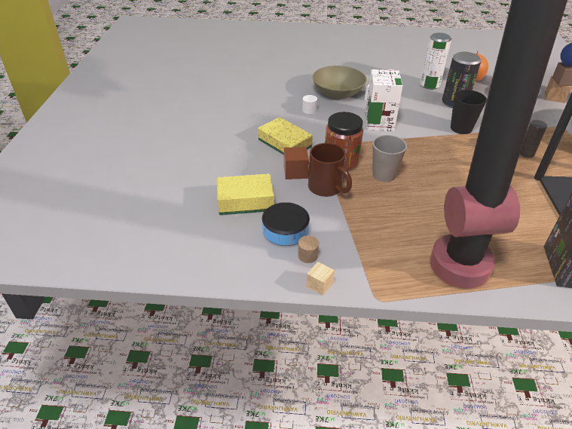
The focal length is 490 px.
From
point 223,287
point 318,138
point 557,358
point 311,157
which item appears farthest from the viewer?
point 557,358

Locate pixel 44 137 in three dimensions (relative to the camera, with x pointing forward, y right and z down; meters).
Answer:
(1.107, -0.547, -0.174)

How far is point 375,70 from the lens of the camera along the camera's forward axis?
1118 millimetres

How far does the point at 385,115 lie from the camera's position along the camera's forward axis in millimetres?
1117

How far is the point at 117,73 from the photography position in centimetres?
134.6

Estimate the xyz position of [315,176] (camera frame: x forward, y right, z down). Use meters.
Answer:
(0.939, 0.056, -0.074)

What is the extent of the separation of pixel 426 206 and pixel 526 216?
0.185m

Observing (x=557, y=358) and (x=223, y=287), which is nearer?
(x=223, y=287)

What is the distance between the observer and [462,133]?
113.4cm

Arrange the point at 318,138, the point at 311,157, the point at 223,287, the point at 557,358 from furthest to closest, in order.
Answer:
the point at 557,358
the point at 318,138
the point at 311,157
the point at 223,287

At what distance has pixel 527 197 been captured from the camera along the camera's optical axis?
969 mm

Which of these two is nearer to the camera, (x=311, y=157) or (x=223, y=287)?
(x=223, y=287)

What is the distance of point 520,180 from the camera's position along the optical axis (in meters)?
1.009

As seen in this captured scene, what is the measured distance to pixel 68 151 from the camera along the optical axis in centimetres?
106.7

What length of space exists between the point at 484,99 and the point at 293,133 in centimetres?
43.7

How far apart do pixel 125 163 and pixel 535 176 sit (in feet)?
2.807

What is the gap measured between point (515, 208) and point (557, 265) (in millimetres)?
175

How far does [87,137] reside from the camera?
110.9cm

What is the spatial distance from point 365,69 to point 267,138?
1.526ft

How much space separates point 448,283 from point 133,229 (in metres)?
0.556

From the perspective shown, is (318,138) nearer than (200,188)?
No

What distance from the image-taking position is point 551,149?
95.9 centimetres

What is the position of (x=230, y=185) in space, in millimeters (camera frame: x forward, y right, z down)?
(923, -105, -55)
